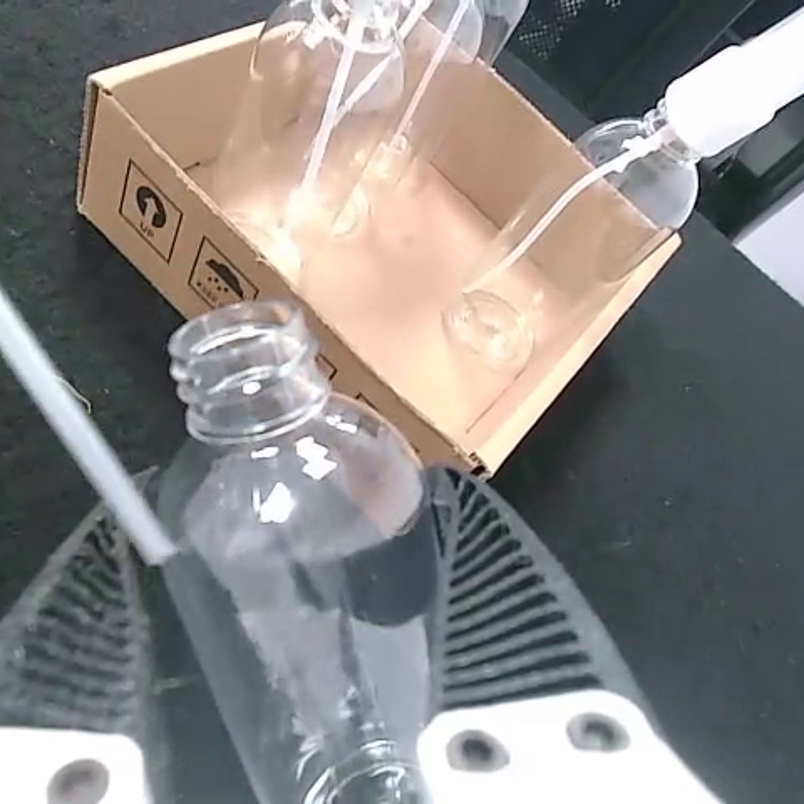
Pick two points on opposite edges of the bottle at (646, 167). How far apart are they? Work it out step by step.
True span ≈ 3.7 cm
Endpoints: (606, 123), (691, 215)
Apparent span = √((691 − 606)² + (215 − 123)²) = 125 px
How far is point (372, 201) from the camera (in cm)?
30.1
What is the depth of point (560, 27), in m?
0.542
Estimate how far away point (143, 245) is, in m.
0.238
